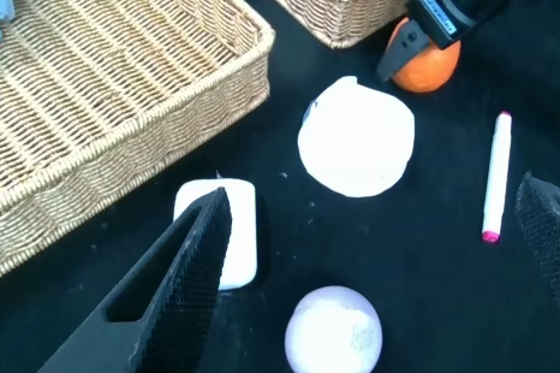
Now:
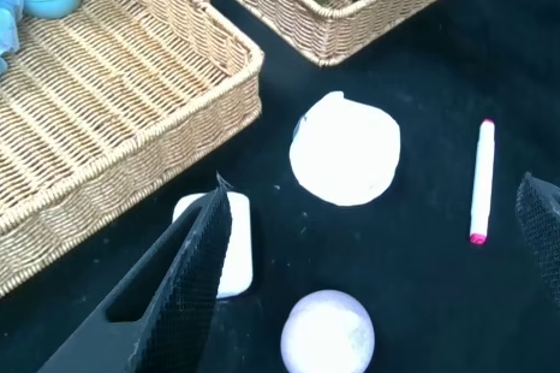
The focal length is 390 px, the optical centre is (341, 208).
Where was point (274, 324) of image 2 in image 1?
[278, 319]
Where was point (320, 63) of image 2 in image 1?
[332, 45]
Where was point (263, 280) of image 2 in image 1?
[268, 273]
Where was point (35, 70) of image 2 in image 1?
[31, 40]
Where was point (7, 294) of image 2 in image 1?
[0, 278]
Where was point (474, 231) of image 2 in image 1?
[486, 229]
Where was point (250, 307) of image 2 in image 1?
[254, 301]
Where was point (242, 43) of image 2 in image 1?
[251, 21]
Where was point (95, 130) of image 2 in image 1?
[94, 108]
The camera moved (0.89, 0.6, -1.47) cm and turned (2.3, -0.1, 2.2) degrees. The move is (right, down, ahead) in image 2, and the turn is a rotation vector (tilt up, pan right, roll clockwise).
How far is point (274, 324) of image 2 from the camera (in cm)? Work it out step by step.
In image 1: (278, 319)
Lens distortion: small
With the camera's turn undone = (278, 319) rotated by (-2.3, 0.1, -2.2) degrees = (283, 338)
Parallax in y = 338 − 324 = 14 px
Pixels from centre = 338 − 208 = 130 px
Depth = (focal length × move down − pixels from centre × move ahead) / parallax = (390 × 0.6 − 130 × (-1.47)) / 14 = (234 − (-191.1)) / 14 = 425.1 / 14 = 30.4 cm
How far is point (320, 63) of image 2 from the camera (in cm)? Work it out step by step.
In image 1: (332, 45)
Lens distortion: small
With the camera's turn undone = (332, 45) rotated by (-2.3, 0.1, -2.2) degrees = (327, 64)
Parallax in x = 327 − 320 = 7 px, too small to triangulate
Depth by eye ≈ 43.9 cm
